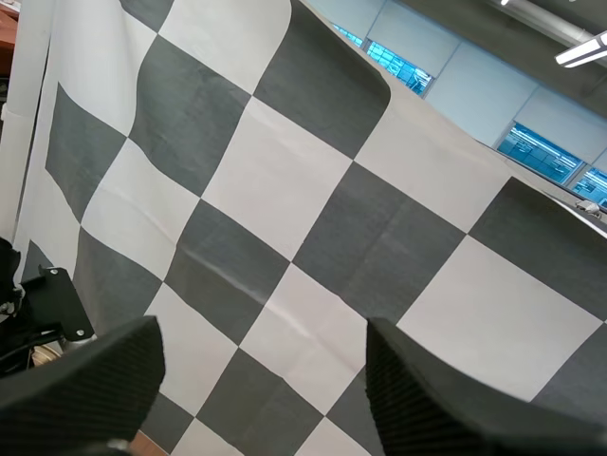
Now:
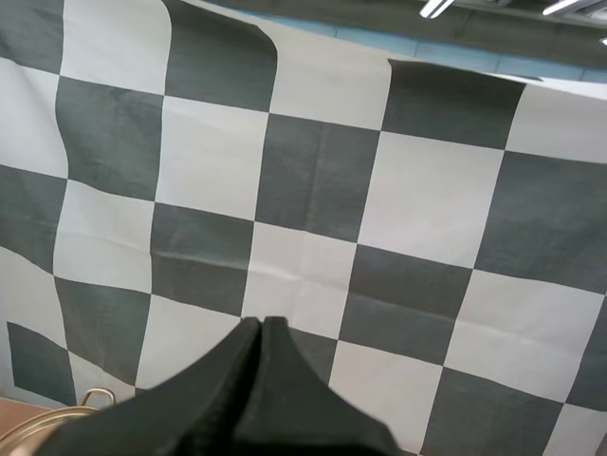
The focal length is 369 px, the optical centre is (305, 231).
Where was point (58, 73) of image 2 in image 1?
[156, 31]
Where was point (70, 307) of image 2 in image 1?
[85, 259]
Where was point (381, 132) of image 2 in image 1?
[467, 236]
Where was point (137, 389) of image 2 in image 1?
hidden
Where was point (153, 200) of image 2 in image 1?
[199, 196]
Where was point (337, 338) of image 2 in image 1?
[324, 414]
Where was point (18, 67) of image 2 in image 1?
[121, 11]
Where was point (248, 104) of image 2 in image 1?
[336, 142]
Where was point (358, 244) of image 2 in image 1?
hidden
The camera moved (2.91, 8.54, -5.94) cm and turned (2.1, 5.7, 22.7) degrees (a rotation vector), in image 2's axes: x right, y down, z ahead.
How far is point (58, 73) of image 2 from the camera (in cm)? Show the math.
Match in image 1: (156, 31)
Lens distortion: small
Without the rotation = (156, 31) rotated by (-2.1, -5.7, -22.7) degrees = (48, 120)
Shift in y = 120 - 73 = 47 px
Pixels from centre = 120 - 231 = -111 px
Depth = (focal length · move down - pixels from centre · move ahead) / shift = (369 · 8.54 - (-111) · (-5.94)) / 47 = (3151.26 - 659.34) / 47 = 2491.92 / 47 = 53.0 cm
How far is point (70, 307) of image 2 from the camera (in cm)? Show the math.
Match in image 1: (85, 259)
Lens distortion: small
Without the rotation = (85, 259) rotated by (-2.1, -5.7, -22.7) degrees = (64, 371)
Shift in y = 371 - 307 = 64 px
Pixels from centre = 371 - 231 = 140 px
Depth = (focal length · move down - pixels from centre · move ahead) / shift = (369 · 8.54 - 140 · (-5.94)) / 64 = (3151.26 - (-831.6)) / 64 = 3982.86 / 64 = 62.2 cm
